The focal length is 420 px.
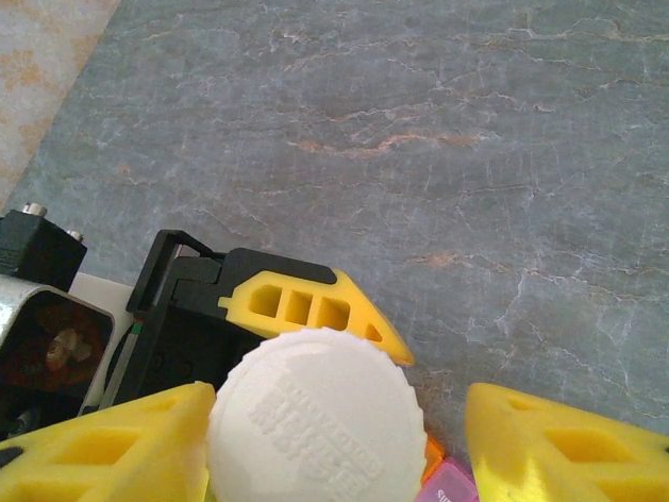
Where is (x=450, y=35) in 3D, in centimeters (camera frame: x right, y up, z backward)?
(10.1, 18.8, -35.8)

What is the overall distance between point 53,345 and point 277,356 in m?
0.058

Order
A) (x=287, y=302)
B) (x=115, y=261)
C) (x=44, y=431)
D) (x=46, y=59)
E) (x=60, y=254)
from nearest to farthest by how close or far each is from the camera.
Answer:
1. (x=44, y=431)
2. (x=60, y=254)
3. (x=287, y=302)
4. (x=115, y=261)
5. (x=46, y=59)

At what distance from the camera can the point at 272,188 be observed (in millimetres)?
399

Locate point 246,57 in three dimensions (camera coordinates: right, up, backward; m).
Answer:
(-0.095, 0.208, -0.444)

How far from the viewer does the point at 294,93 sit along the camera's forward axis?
1.347 ft

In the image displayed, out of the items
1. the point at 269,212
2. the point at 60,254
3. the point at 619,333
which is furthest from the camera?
the point at 269,212

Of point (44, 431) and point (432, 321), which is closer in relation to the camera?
point (44, 431)

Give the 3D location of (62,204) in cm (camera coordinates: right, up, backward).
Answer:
(-33.9, 5.8, -51.6)

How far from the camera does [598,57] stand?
308mm

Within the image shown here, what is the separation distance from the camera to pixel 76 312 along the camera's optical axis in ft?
0.336

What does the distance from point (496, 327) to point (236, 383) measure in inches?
10.33

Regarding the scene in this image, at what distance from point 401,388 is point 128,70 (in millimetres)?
573

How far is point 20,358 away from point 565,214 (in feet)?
1.041

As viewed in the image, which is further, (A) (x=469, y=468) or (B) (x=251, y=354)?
(A) (x=469, y=468)

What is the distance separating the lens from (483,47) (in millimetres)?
345

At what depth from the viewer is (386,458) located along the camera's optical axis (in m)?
0.073

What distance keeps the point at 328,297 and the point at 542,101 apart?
0.907 feet

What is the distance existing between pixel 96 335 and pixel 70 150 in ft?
1.712

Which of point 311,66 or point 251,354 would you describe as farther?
point 311,66

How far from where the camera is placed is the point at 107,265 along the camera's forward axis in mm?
465

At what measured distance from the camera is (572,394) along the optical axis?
275 mm

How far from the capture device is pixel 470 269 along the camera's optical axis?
316mm
